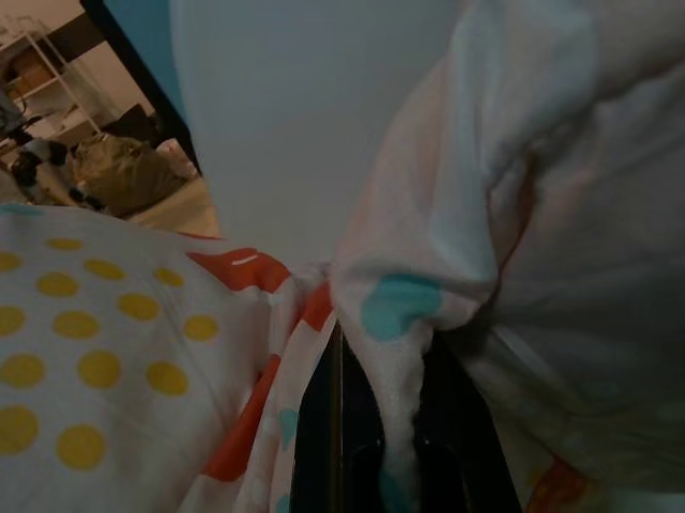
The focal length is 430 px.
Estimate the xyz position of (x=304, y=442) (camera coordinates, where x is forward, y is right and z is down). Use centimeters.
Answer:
(6.7, -0.6, 2.9)

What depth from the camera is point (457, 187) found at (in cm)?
6.7

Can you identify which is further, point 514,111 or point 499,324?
point 499,324

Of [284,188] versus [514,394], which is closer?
[514,394]

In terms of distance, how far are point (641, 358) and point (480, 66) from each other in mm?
60

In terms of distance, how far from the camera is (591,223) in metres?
0.066

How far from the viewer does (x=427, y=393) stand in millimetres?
67

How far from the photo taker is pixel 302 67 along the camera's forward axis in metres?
0.390

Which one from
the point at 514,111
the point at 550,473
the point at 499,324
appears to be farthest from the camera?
the point at 550,473

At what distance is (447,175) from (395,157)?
0.011 metres

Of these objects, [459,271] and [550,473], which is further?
[550,473]

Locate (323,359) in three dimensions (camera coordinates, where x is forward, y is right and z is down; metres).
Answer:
(0.072, -0.004, 0.018)

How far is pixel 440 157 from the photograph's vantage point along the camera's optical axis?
0.068m

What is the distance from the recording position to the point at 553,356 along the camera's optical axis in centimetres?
8.5

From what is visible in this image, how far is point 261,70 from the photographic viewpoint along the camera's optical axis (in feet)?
1.315

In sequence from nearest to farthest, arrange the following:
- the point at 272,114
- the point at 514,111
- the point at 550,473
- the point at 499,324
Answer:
the point at 514,111 < the point at 499,324 < the point at 550,473 < the point at 272,114

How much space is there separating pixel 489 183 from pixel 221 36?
1.324 ft

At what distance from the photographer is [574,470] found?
0.375 feet

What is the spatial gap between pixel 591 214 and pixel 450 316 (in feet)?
0.087

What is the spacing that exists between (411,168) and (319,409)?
4.1cm

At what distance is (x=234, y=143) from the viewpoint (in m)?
0.436

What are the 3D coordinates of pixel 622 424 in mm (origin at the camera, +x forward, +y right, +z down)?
(99, 63, 39)
